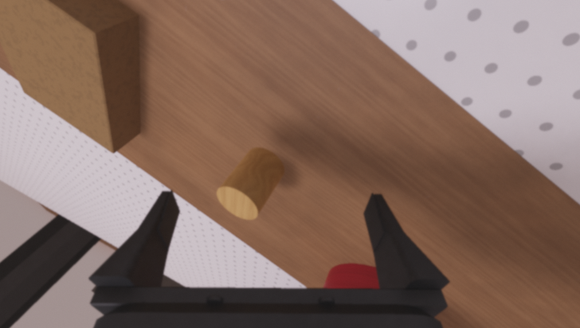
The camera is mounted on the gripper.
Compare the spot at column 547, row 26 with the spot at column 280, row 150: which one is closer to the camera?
the spot at column 547, row 26
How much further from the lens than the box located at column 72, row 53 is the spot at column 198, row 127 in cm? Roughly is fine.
4 cm
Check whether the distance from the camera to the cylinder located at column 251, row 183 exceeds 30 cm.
nope
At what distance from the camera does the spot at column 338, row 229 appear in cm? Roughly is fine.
20 cm
